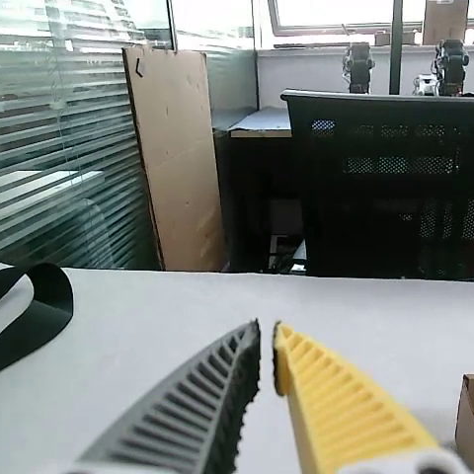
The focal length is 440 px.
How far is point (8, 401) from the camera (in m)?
0.325
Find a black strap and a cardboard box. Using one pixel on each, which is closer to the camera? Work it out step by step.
Black strap: at (47, 315), depth ≈ 40.7 cm
Cardboard box: at (446, 15), depth ≈ 155.2 cm
Comparison: 40.7 < 155.2
Answer: black strap
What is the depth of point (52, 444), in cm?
29.0
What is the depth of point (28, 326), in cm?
39.1
